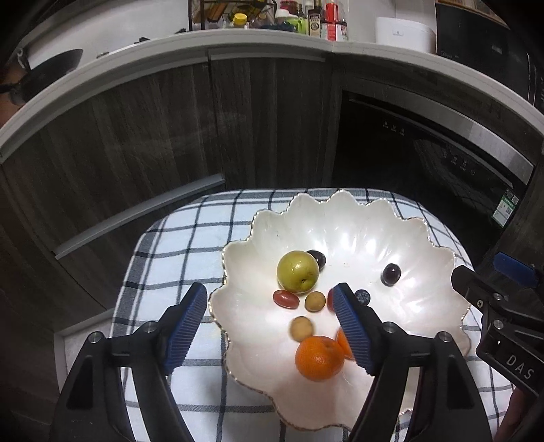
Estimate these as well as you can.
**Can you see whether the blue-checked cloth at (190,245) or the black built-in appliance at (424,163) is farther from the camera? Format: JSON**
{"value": "black built-in appliance"}

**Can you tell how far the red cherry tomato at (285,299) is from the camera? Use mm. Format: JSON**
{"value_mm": 223}

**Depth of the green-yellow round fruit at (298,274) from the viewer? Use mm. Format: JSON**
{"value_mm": 217}

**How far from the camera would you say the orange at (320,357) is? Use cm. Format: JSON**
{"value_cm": 15.2}

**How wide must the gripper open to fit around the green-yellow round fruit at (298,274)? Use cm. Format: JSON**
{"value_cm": 4.8}

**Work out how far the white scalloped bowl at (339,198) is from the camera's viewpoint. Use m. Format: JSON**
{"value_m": 0.279}

